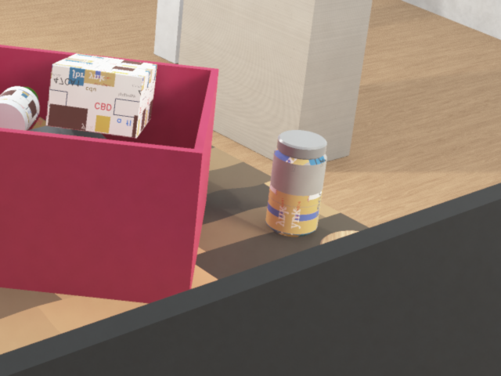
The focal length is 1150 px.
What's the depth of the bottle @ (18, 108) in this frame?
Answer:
1.20 m
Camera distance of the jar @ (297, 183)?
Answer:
1.31 m
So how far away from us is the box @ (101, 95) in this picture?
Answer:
1.16 m
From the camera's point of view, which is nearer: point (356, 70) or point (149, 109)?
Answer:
Point (149, 109)
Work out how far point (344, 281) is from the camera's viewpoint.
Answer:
0.81 m
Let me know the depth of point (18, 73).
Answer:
1.34 m
